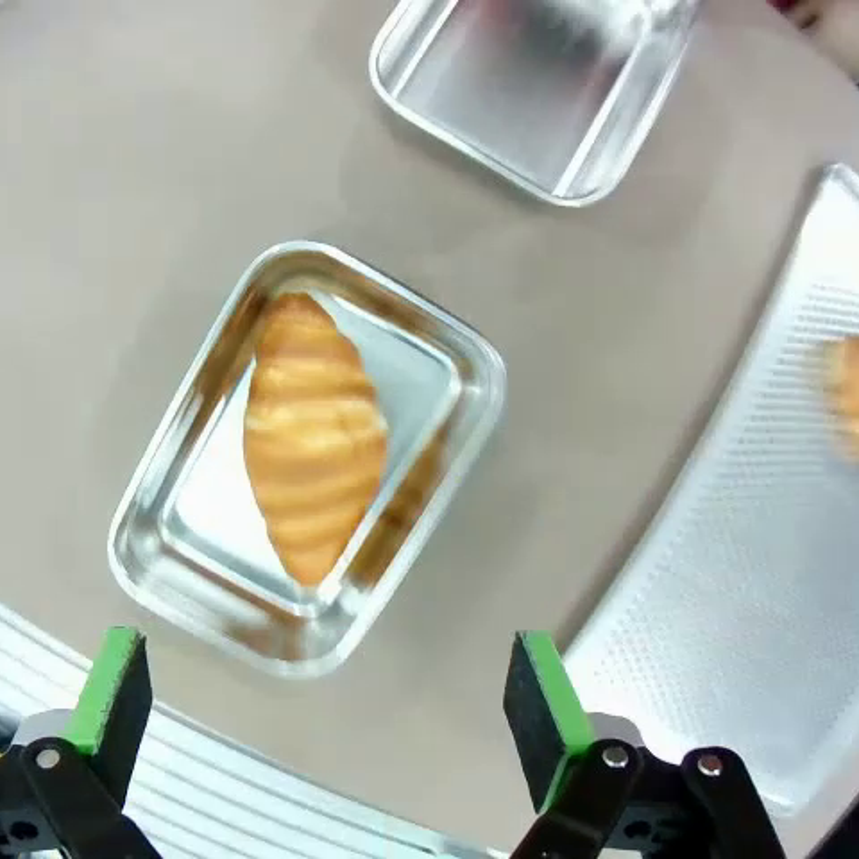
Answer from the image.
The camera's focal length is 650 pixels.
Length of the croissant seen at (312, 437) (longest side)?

about 14.1 centimeters

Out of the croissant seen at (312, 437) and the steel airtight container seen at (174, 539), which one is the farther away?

the steel airtight container

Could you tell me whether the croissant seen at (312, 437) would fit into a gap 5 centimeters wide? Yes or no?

no

